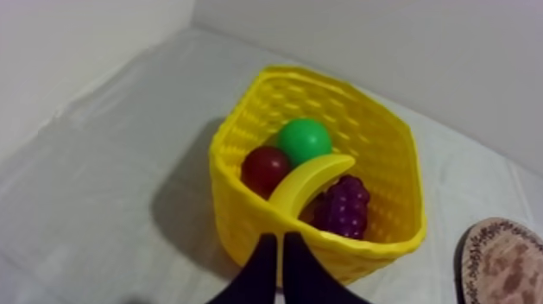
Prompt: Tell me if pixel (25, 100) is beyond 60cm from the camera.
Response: No.

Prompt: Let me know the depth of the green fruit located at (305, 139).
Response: 36.1cm.

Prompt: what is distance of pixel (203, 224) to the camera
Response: 32.2cm.

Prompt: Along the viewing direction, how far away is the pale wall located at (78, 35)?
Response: 38.9cm.

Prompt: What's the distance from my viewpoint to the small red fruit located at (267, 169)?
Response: 34.4cm.

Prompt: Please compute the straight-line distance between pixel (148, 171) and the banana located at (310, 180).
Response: 18.1cm.

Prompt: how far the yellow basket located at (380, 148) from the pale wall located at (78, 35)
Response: 42.5cm.

